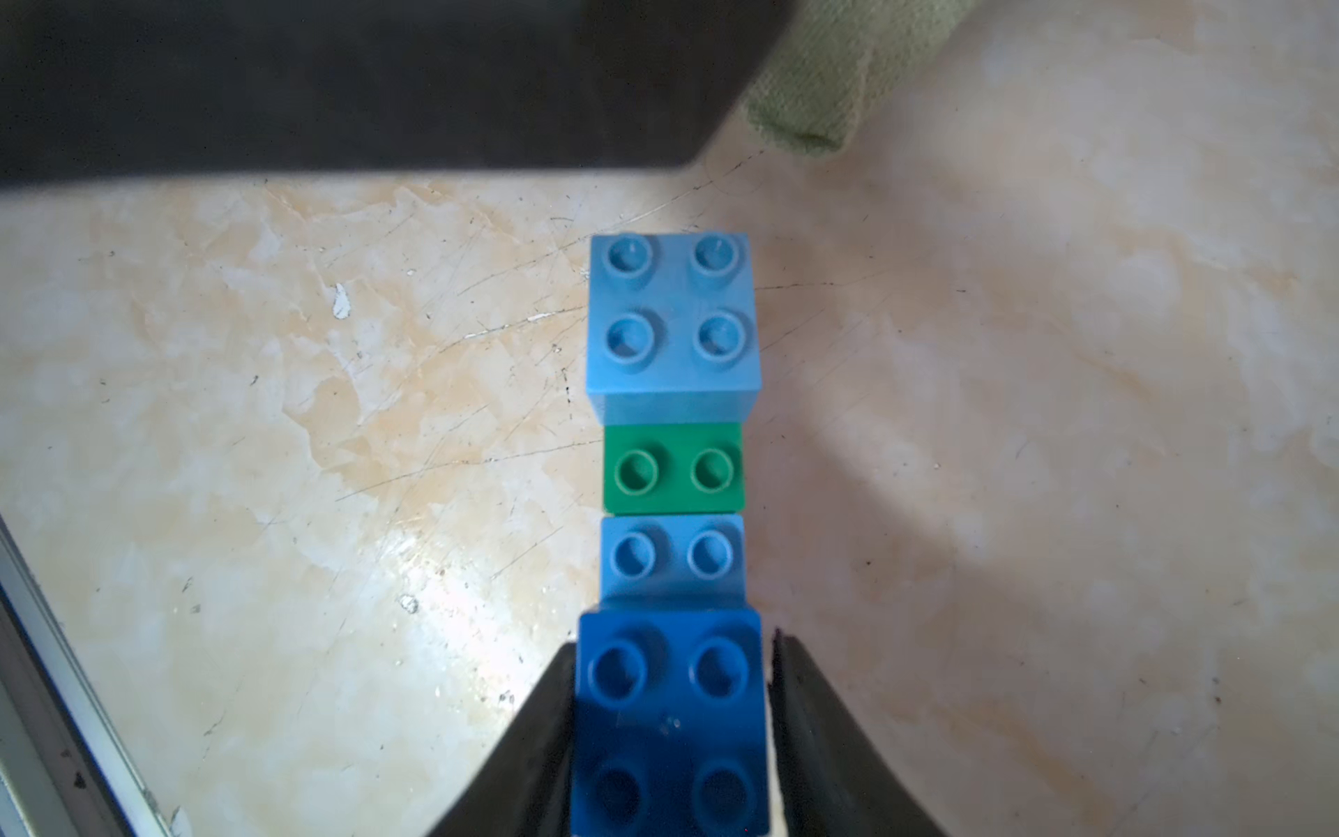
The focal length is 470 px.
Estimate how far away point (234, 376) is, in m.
0.206
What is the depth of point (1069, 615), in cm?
16.6
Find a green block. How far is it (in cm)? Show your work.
Location: (671, 466)
Edge pixels: (604, 470), (742, 467)
Span in the image = √((742 − 604)² + (470 − 467)²) = 138 px
True span ≈ 2.9 cm
Distance = focal length × true span / span in the image = 470 × 2.9 / 138 = 9.9 cm
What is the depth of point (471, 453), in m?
0.192
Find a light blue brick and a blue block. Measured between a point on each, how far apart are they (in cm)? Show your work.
Light blue brick: at (667, 556), depth ≈ 9.4 cm
Blue block: at (671, 341), depth ≈ 8.8 cm
Offset across the image ≈ 3.9 cm
Depth offset = 9.4 − 8.8 = 0.6 cm
Distance = √(offset across the image² + depth offset²) = √(3.9² + 0.6²) = 3.9 cm
